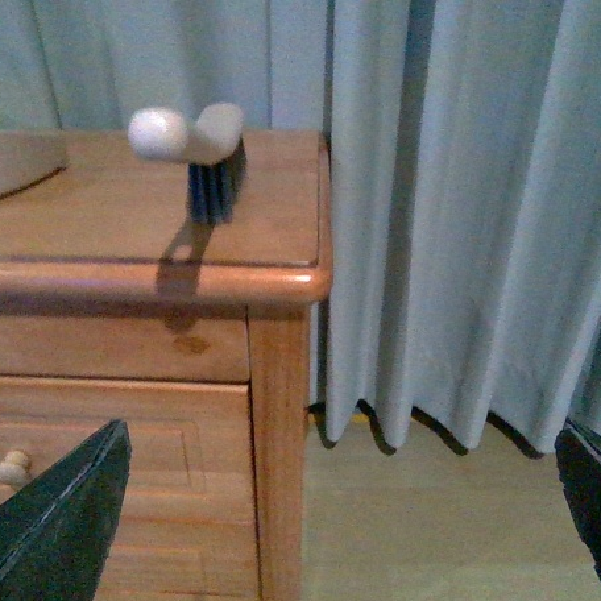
Prompt: Exercise: find the lateral displacement from the fingertips to the beige handle seen at (11, 471). Reply in plain English.
Response: That's 22.8 centimetres left.

Prompt: How far is it, along the gripper's heading, from the fingertips to the beige handle seen at (11, 471)? Reply in plain English.
Response: 21.3 centimetres forward.

Prompt: In the wrist cam, what up/down offset separates the end effector's pointing axis from the beige handle seen at (11, 471)? Reply in plain English.
Response: 23.0 centimetres down in the wrist view.

